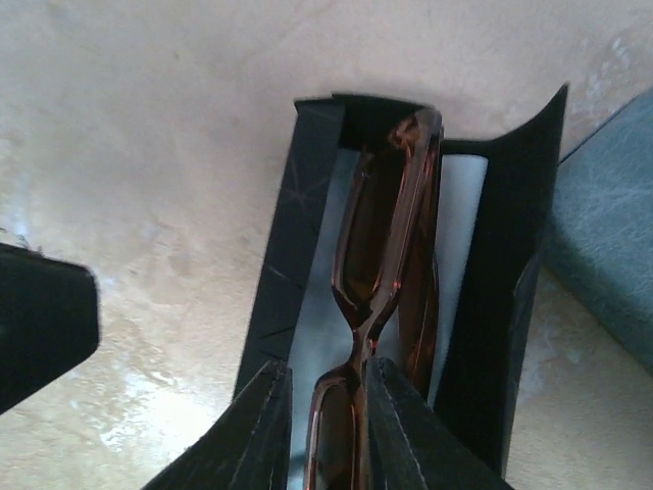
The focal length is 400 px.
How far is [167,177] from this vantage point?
173 mm

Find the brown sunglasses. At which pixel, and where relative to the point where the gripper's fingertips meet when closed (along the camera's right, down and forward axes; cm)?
(378, 235), offset (1.4, -3.5, 2.3)

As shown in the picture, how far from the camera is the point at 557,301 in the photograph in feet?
0.47

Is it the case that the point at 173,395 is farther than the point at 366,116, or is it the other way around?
the point at 173,395

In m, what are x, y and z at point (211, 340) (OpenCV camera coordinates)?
(-0.046, 0.039, 0.160)

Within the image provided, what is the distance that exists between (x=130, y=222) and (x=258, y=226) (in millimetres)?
58

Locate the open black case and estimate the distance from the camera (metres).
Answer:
(291, 245), 0.130 metres

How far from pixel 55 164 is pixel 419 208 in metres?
0.17

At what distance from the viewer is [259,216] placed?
16.5cm

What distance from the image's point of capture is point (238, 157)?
17.0 cm

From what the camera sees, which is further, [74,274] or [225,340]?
[225,340]

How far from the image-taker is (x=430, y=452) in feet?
0.18

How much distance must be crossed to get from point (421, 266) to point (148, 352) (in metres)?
0.12

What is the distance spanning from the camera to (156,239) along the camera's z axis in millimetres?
170

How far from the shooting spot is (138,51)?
7.26 inches

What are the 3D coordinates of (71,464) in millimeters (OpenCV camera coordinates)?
(-104, 90, 161)

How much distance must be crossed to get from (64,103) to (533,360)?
0.23 metres

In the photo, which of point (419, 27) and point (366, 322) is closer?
point (366, 322)

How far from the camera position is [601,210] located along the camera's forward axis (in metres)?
0.11
